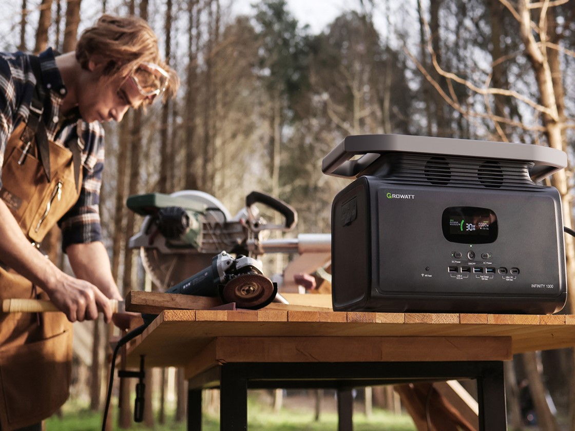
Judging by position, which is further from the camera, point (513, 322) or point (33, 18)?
point (33, 18)

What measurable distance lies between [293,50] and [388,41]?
6.97m

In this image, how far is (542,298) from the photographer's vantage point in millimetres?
1470

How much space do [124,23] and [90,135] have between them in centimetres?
48

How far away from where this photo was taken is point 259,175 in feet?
71.5

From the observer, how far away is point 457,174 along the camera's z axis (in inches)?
59.2

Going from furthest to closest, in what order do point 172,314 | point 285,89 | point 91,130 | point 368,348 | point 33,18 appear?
point 285,89 → point 33,18 → point 91,130 → point 368,348 → point 172,314

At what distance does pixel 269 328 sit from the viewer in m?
1.37

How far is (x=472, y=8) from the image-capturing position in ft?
50.2

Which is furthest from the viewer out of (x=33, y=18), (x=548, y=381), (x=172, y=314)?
(x=548, y=381)

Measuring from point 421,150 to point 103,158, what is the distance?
1.81 metres

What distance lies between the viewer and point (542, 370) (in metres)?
15.8

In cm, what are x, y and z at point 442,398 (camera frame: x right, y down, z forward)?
(64, 76, 275)

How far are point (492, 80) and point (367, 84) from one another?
27.0 ft

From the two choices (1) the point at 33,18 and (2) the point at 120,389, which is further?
(1) the point at 33,18

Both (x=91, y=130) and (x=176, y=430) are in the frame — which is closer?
(x=91, y=130)

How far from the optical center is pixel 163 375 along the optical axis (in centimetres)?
1005

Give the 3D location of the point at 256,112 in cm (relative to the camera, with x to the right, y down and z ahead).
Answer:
(-96, -324, 2098)

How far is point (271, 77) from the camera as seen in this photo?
21984 millimetres

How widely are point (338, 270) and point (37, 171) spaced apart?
1356mm

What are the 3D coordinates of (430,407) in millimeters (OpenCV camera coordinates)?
(601, 803, 2797)

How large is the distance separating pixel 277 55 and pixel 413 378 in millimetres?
21135

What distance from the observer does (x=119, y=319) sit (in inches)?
90.4
